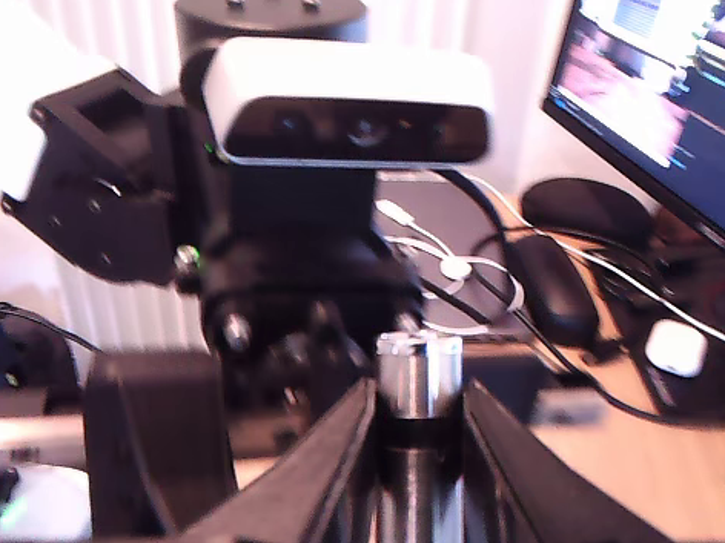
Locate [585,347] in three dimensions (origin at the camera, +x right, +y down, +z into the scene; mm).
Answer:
(220, 75, 680)

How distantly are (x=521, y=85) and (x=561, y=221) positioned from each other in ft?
0.701

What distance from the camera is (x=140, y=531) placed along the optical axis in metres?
0.176

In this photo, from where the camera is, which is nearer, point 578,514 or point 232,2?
point 578,514

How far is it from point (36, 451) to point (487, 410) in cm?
12.4

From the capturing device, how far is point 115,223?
0.262 meters

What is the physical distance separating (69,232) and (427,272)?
0.535 m

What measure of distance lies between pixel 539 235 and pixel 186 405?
68.3 cm

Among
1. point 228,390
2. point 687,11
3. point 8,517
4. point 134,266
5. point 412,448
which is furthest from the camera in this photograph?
point 687,11

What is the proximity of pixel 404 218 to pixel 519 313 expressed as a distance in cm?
21.9

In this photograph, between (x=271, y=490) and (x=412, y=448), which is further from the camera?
(x=412, y=448)

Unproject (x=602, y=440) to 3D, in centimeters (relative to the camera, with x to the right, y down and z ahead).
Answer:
(20.4, 14.5, 58.8)

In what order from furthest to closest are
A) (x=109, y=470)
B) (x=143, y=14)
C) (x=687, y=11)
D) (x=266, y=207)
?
(x=143, y=14) > (x=687, y=11) > (x=266, y=207) > (x=109, y=470)

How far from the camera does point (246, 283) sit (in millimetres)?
196

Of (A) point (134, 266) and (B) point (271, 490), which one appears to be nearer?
(B) point (271, 490)

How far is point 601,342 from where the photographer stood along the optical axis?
68.2 centimetres

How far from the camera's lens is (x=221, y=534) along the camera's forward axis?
0.267 ft

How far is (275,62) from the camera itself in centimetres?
16.1

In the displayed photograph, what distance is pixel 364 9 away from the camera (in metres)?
0.188

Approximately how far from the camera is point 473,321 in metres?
0.703

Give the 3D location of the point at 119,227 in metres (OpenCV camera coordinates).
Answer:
(-0.089, -0.016, 0.263)

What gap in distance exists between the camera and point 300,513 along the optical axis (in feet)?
0.279

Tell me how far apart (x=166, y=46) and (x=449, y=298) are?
0.479m
